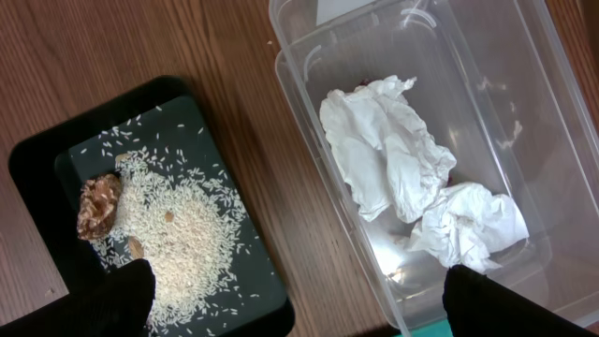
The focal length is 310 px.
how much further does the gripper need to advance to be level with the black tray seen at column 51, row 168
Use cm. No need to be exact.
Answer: approx. 21 cm
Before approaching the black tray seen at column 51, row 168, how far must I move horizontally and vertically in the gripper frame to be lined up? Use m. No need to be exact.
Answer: left: 0.26 m; down: 0.06 m
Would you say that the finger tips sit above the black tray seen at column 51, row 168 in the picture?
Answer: no
